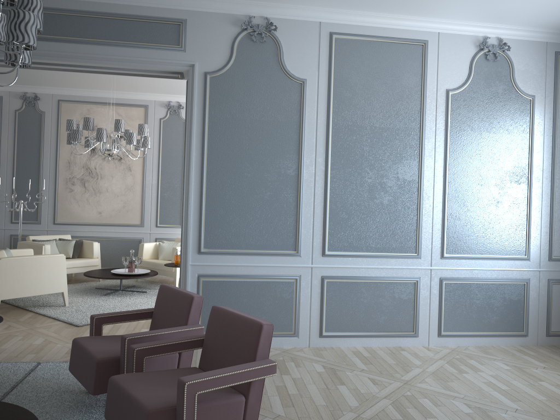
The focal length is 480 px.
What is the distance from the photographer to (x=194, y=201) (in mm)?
3824

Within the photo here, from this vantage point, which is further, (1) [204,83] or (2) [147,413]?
(1) [204,83]

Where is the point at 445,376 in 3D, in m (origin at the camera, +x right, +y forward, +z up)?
(1.15, 3.37, -1.22)

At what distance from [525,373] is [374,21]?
9.70ft

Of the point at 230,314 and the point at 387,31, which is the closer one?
the point at 230,314

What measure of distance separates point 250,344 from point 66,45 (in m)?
2.81

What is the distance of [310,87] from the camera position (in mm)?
3954

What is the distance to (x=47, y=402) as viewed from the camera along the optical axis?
2702 mm

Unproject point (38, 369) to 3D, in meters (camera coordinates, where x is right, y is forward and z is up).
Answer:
(-1.60, 3.20, -1.11)

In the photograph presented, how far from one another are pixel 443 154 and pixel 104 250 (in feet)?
17.1

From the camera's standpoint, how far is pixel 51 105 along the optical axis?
713 centimetres

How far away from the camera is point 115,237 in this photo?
7.25m

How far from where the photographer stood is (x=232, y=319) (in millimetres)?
2317

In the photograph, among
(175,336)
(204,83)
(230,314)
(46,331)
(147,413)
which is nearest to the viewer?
(147,413)

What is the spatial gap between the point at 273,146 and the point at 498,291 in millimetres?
2303

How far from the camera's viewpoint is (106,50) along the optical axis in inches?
147

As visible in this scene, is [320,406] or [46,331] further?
[46,331]

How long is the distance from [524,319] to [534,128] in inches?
65.3

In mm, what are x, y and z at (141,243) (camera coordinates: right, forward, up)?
(-2085, 7291, -625)

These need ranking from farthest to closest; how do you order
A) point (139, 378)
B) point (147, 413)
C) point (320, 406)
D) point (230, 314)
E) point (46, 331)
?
1. point (46, 331)
2. point (320, 406)
3. point (230, 314)
4. point (139, 378)
5. point (147, 413)

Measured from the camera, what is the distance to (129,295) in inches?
227

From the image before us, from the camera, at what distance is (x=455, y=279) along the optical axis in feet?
13.5

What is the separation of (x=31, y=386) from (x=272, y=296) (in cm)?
178
